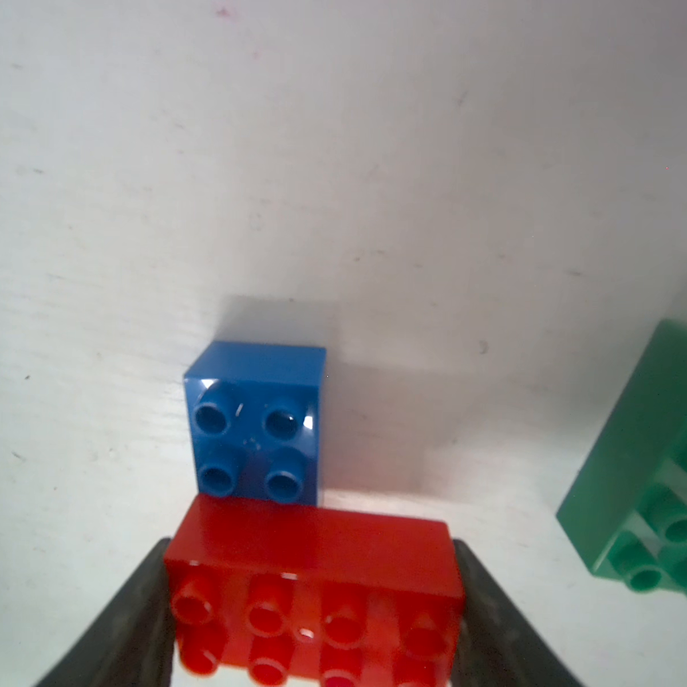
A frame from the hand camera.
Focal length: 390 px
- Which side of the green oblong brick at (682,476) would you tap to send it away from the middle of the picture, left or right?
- Left.
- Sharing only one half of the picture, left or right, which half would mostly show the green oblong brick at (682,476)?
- Right.
